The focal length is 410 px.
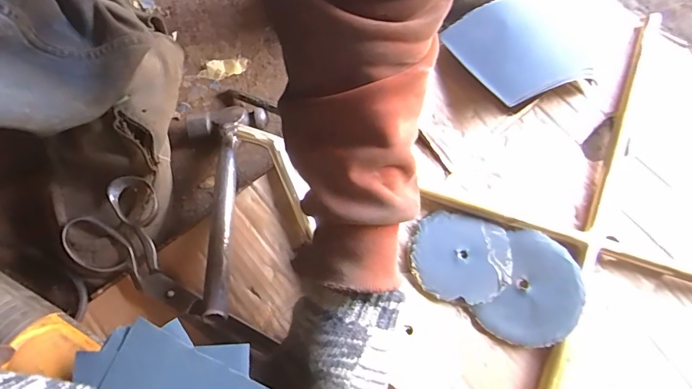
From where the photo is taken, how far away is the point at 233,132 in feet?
1.438

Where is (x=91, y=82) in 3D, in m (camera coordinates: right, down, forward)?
(-0.205, -0.090, 0.327)

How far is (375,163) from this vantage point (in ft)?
0.833

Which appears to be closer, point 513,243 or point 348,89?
point 348,89

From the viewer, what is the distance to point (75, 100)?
0.307 metres

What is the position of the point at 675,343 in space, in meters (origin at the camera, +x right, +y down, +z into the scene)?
(0.311, 0.141, 0.384)

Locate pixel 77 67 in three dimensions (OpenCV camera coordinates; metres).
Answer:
(-0.214, -0.101, 0.323)

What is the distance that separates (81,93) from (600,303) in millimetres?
495

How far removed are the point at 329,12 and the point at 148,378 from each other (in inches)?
10.51

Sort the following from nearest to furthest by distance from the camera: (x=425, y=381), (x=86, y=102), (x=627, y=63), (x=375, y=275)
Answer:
(x=375, y=275) → (x=86, y=102) → (x=425, y=381) → (x=627, y=63)

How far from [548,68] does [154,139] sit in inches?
15.81

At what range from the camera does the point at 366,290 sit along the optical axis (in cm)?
27.2

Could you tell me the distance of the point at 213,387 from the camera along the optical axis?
27.2cm

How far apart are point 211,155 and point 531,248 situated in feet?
1.158

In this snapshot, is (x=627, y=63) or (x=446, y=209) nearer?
(x=446, y=209)

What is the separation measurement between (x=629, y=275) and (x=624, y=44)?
0.911 feet

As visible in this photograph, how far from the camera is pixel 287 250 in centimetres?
39.2

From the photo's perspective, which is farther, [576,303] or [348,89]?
[576,303]

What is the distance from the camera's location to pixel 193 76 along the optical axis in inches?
19.57

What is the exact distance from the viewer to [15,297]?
313 mm

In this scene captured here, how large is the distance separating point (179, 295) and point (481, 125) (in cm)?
34.8

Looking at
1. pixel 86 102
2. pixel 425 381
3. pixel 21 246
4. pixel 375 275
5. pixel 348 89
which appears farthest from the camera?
pixel 21 246

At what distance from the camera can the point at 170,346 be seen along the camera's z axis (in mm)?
282
